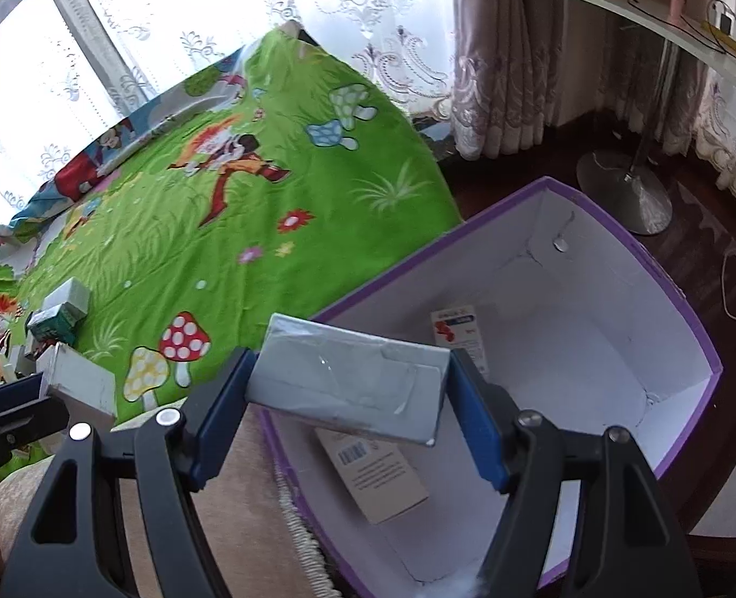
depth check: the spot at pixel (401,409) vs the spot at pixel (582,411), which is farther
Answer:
spot at pixel (582,411)
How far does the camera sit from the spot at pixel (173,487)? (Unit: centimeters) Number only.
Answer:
5.1
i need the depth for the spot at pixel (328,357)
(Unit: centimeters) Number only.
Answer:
10.7
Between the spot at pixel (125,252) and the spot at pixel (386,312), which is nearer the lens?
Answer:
spot at pixel (386,312)
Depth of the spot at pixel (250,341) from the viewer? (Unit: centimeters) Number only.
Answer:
24.5
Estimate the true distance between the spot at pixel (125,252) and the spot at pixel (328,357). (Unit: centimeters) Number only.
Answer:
38.2
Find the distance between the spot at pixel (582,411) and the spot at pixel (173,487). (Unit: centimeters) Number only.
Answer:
32.9
